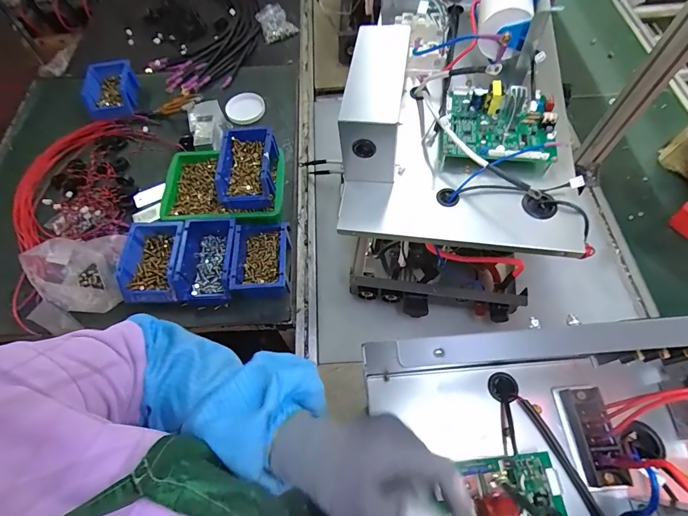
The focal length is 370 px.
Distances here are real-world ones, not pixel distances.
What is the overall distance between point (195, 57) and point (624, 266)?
3.928ft

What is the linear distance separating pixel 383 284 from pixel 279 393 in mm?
375

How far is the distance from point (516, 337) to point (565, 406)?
0.166m

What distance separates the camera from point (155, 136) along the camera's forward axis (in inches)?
36.09

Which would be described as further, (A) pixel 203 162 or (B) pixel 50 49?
(B) pixel 50 49

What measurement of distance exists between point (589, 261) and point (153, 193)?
0.935 meters

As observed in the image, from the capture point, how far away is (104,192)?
80.0 centimetres

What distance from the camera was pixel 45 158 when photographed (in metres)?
0.869

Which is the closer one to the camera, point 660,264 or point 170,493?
point 170,493

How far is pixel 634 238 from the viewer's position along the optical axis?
2.540 feet

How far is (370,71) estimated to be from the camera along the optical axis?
1.655 ft

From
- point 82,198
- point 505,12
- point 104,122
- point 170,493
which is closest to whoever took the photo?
point 170,493

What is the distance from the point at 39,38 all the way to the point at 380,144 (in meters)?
2.414

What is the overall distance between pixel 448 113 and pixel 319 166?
38.4 cm

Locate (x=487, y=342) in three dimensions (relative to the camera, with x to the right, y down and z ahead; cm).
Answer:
(10.0, 5.9, 25.6)

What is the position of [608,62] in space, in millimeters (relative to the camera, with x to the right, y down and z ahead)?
(729, -539, 1011)

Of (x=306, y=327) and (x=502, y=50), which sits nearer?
(x=502, y=50)

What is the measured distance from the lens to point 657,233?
2.515ft

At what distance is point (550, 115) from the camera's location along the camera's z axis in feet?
1.623

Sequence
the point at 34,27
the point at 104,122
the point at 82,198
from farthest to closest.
the point at 34,27 > the point at 104,122 > the point at 82,198

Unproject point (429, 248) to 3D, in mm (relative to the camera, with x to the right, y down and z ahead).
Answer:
(134, -14, 575)

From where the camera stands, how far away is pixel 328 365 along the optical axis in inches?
26.95

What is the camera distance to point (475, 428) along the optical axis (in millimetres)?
469
